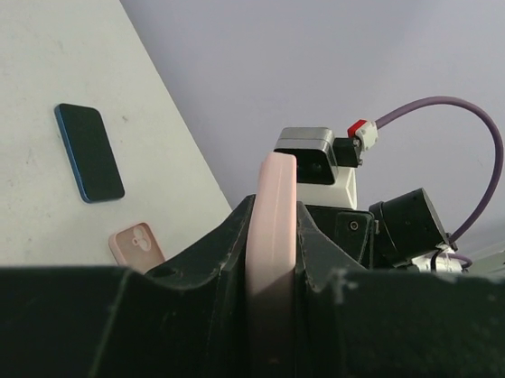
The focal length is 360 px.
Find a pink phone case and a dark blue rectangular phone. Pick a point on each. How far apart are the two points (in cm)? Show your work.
Pink phone case: at (135, 249), depth ~ 50.8 cm
Dark blue rectangular phone: at (81, 124), depth ~ 50.4 cm
Offset in the image plane ~ 19.4 cm
Depth offset = 50.8 - 50.4 = 0.4 cm
Total distance = sqrt(offset in the image plane**2 + depth offset**2) = sqrt(19.4**2 + 0.4**2) = 19.4 cm
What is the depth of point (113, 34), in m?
0.671
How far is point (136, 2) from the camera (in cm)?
77.7
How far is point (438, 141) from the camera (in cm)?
78.5
